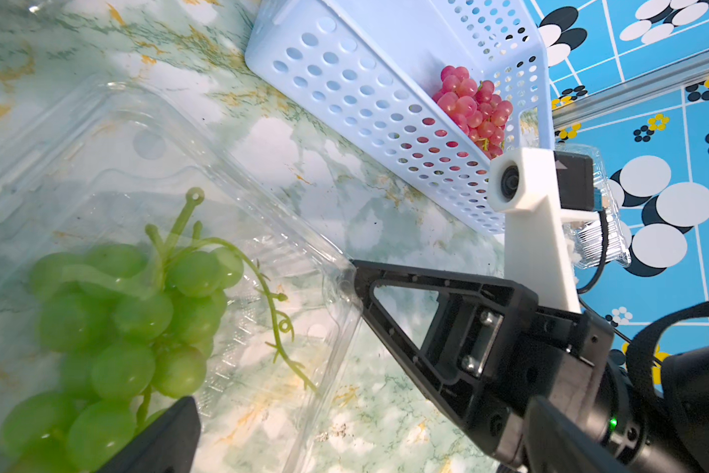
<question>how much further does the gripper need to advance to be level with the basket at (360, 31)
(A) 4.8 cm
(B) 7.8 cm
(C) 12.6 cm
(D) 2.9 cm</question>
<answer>(C)</answer>
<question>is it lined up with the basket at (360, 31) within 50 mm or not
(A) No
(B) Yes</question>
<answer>(A)</answer>
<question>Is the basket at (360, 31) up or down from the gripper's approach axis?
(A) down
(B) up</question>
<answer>(B)</answer>
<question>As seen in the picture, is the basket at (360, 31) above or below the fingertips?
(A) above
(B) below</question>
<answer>(A)</answer>
